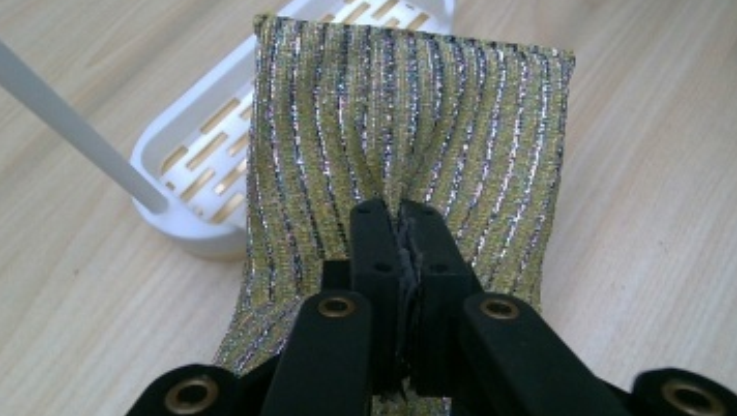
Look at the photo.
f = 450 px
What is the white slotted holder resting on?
The white slotted holder is resting on a surface with a light wood grain.
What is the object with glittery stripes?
It appears to be a fabric scouring sponge or cleaning pad.
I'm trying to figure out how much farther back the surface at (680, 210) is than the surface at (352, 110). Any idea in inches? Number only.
2.0
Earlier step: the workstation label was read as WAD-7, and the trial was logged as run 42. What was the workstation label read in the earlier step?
The workstation label was read as WAD-7.
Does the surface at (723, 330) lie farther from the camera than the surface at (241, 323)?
yes
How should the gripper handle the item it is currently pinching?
It should keep a firm, steady pinch on the item, since the fabric is soft and may fold or slip.
